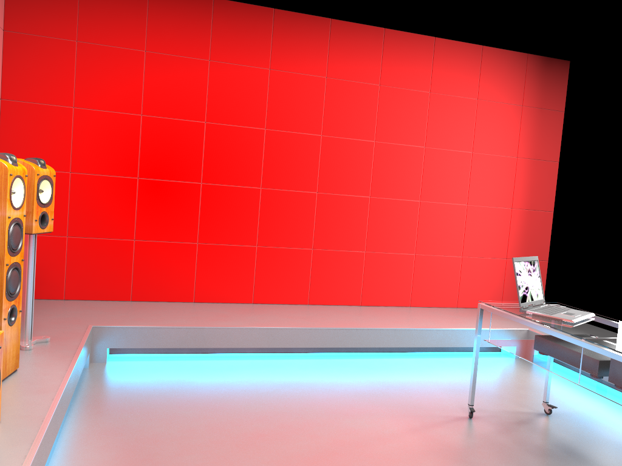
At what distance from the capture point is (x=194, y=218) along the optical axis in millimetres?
4455

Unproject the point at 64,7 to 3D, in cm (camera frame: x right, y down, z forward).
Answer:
(-185, -170, 405)

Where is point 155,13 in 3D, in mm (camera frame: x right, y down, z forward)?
(-1220, -1731, 4234)

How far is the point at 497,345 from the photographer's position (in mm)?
2952

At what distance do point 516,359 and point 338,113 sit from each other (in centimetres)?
257

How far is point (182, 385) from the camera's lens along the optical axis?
3.29m

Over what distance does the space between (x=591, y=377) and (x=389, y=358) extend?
1876mm

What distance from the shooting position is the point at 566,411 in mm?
3366

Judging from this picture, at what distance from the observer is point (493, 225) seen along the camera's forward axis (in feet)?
17.2

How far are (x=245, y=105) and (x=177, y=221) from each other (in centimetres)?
111

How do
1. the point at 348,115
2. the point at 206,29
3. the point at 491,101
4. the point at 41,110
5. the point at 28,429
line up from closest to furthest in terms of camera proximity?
the point at 28,429 < the point at 41,110 < the point at 206,29 < the point at 348,115 < the point at 491,101

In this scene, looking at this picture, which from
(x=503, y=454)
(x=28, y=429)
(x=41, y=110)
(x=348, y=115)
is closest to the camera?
(x=28, y=429)

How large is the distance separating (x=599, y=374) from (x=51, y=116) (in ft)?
13.1

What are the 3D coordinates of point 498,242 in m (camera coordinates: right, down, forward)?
(1.84, 0.09, 5.28)

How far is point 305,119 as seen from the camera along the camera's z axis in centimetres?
464

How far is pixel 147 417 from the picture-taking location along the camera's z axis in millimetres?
2802

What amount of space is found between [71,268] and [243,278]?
1356 millimetres

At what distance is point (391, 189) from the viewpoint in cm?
492

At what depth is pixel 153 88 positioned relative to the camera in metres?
4.28

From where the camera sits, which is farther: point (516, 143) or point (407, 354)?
point (516, 143)

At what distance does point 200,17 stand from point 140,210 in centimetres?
163

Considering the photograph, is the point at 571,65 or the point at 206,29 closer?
the point at 206,29

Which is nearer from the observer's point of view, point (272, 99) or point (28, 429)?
point (28, 429)
